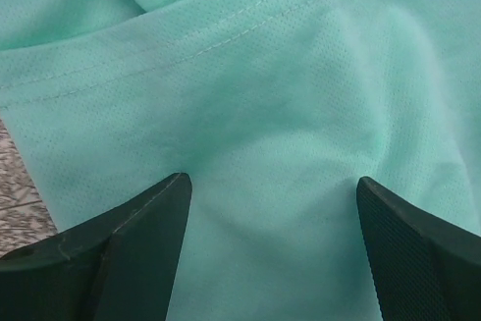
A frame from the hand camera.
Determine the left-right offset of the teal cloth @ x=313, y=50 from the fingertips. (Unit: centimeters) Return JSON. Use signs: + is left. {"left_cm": -1.6}
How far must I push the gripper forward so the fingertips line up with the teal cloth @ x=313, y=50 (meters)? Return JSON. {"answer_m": 0.039}
